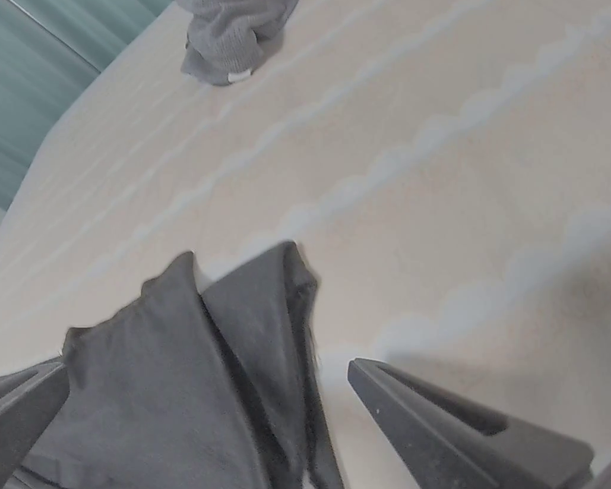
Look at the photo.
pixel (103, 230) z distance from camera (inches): 10.8
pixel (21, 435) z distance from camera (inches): 1.9
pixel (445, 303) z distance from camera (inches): 4.8
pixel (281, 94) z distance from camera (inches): 9.0
